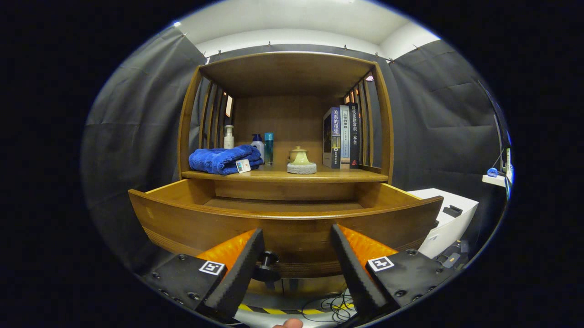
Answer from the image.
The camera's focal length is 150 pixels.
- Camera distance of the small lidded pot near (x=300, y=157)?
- Roughly 37.5 centimeters from the viewpoint.
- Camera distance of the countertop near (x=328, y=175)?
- Roughly 34.1 centimeters from the viewpoint.
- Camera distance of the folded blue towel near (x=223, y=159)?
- Roughly 30.4 centimeters from the viewpoint.
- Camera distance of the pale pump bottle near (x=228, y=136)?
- Roughly 55.6 centimeters from the viewpoint.
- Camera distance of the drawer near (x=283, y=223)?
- Roughly 13.7 centimeters from the viewpoint.
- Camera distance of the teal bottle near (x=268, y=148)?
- Roughly 58.5 centimeters from the viewpoint.
